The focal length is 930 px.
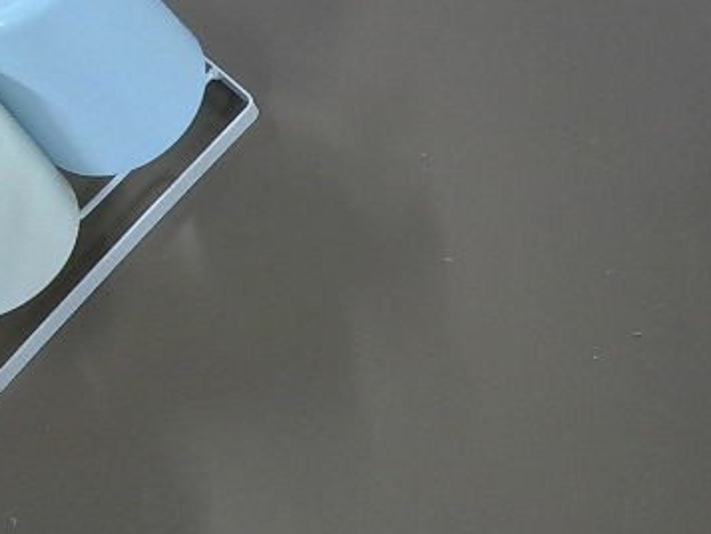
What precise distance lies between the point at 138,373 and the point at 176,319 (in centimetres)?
2.9

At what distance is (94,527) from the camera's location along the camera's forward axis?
0.412m

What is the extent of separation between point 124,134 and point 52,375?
142mm

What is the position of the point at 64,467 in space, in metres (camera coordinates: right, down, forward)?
(-0.129, 0.089, 0.419)

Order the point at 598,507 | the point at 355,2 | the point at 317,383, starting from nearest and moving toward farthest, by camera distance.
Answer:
the point at 598,507
the point at 317,383
the point at 355,2

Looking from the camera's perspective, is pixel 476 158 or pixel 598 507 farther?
pixel 476 158

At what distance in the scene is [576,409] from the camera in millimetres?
401

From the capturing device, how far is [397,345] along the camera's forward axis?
1.366ft

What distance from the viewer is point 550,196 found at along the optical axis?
42.5 cm

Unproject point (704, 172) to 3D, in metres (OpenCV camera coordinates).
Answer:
(0.161, -0.044, 0.420)

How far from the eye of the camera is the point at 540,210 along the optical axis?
42.4 centimetres

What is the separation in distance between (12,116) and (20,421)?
0.524 feet

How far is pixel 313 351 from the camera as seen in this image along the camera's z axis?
16.52 inches

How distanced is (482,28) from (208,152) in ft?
0.478

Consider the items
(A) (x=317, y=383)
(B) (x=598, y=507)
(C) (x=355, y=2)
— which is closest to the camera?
(B) (x=598, y=507)

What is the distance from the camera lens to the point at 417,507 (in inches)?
15.70

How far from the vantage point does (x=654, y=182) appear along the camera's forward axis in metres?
0.421

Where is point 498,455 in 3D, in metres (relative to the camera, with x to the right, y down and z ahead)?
(0.062, 0.082, 0.400)

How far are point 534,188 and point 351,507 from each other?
16.6cm

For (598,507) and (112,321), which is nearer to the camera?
(598,507)

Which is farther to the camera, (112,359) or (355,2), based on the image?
(355,2)

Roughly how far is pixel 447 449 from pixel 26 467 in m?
0.187

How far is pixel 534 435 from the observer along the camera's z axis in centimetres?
40.0
